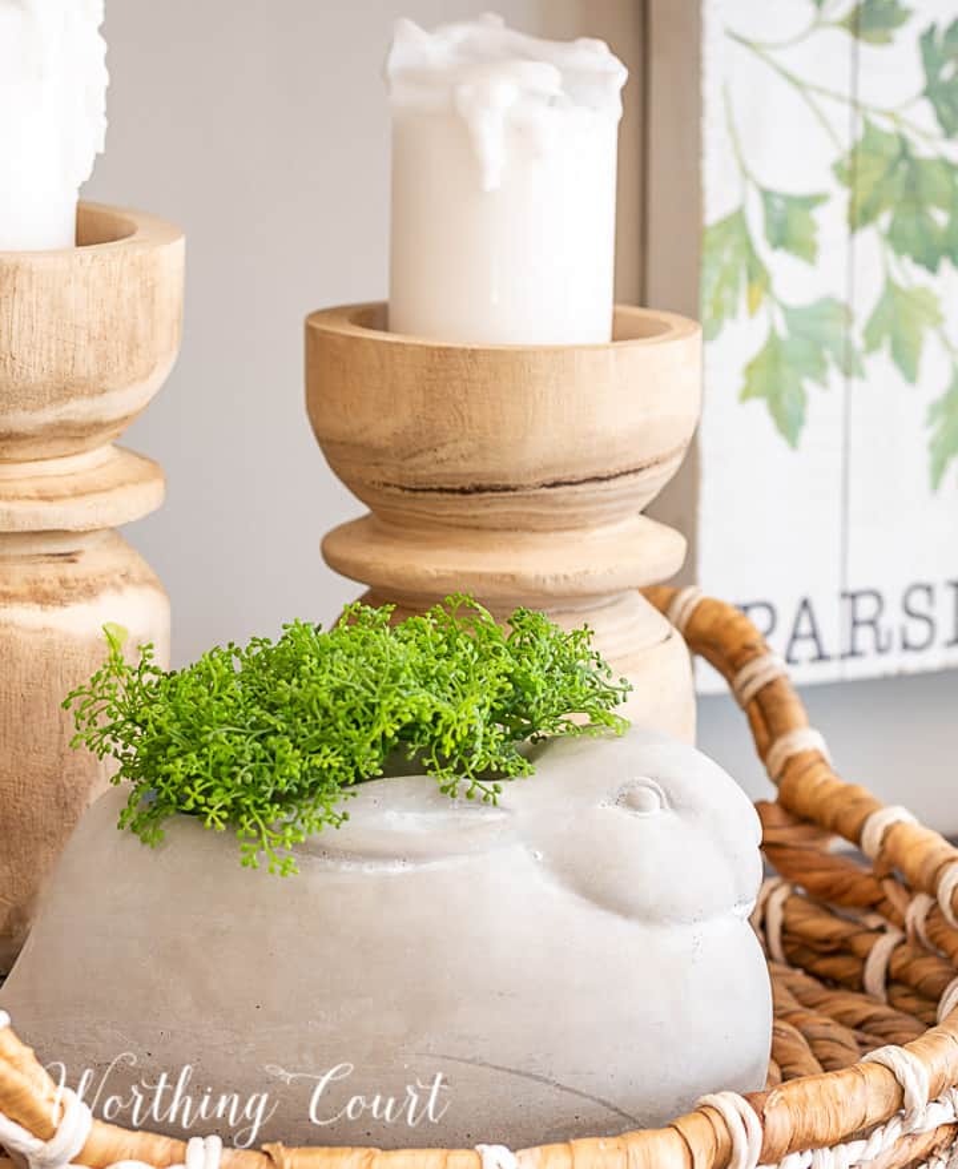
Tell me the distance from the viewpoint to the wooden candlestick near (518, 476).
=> roughly 0.797 meters
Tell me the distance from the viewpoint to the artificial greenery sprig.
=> roughly 0.672 meters
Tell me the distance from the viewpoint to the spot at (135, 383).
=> roughly 0.777 meters
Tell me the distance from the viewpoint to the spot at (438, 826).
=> roughly 0.670 meters
